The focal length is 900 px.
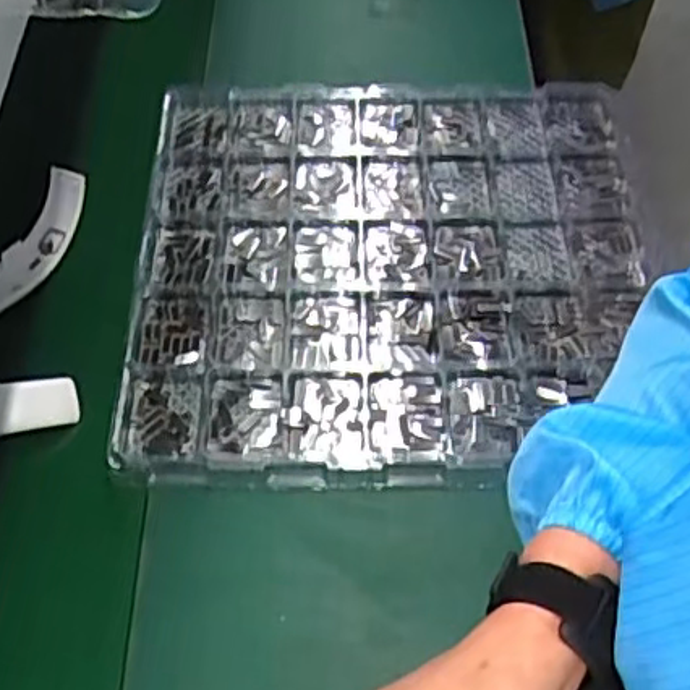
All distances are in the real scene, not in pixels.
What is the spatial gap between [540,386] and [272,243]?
0.308 metres

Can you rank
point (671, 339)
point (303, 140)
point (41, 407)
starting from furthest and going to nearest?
point (303, 140) → point (41, 407) → point (671, 339)

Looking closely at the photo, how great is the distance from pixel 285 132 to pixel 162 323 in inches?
11.47

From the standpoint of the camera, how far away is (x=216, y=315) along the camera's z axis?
2.846ft

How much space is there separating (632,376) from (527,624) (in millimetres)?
143

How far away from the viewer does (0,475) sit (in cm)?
88.6

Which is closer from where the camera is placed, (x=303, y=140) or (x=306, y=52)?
(x=303, y=140)

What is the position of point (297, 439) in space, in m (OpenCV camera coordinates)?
(-0.042, 0.083, 0.785)

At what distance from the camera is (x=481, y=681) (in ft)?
1.102

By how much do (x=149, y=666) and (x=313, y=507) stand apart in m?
0.182

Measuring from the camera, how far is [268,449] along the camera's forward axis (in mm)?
774

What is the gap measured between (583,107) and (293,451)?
548 millimetres

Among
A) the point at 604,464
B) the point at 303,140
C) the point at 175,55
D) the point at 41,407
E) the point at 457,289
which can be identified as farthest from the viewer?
the point at 175,55

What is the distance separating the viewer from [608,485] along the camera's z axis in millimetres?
383

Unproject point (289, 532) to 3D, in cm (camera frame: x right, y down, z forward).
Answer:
(-4.7, 15.7, 75.2)

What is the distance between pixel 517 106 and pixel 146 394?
1.782ft

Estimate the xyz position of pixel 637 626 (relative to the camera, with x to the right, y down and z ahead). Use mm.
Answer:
(109, 105, 332)

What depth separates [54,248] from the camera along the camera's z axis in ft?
3.115

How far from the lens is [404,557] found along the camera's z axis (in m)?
0.730

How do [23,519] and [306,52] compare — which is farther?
[306,52]

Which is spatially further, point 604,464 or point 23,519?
point 23,519

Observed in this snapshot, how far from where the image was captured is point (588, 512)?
0.386 meters

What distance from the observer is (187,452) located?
0.773m
